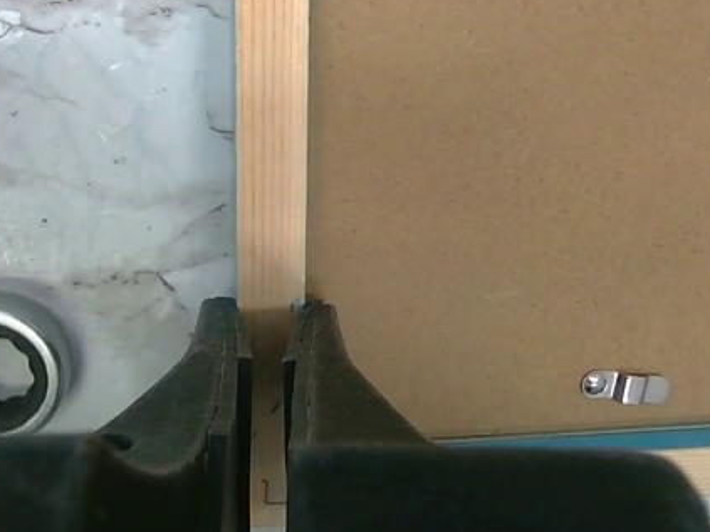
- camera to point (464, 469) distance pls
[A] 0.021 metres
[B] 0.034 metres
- B
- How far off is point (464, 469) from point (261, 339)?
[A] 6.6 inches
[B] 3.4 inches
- B
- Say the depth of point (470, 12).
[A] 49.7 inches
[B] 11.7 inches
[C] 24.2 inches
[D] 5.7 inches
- D
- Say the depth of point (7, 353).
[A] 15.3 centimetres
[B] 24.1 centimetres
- A
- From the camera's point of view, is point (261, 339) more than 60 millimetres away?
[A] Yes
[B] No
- A
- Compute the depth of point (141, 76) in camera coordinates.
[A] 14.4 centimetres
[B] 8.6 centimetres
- A
